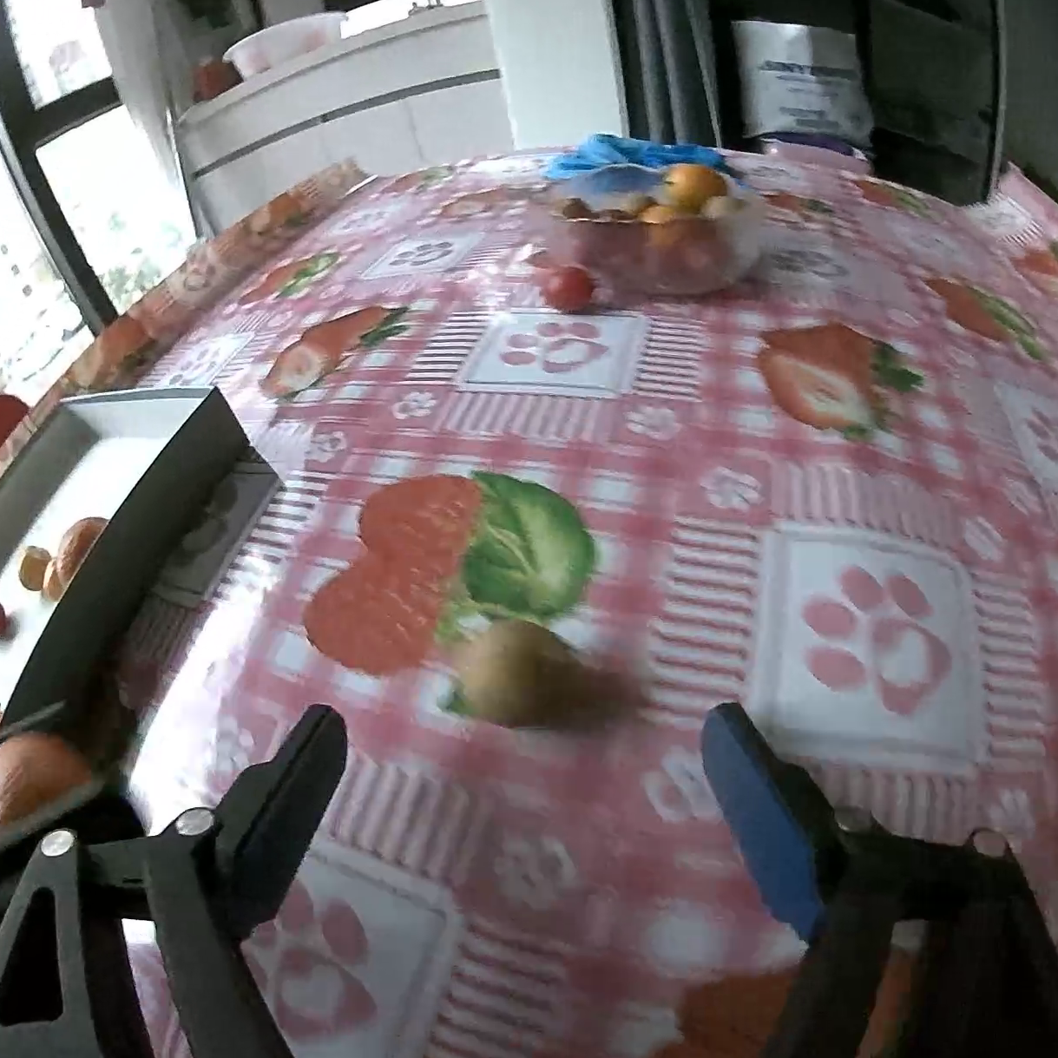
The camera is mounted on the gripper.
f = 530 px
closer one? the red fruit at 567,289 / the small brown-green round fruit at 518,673 Going with the small brown-green round fruit.
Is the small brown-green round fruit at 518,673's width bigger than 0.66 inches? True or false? true
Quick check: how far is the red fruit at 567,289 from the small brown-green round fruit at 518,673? I get 7.4 inches.
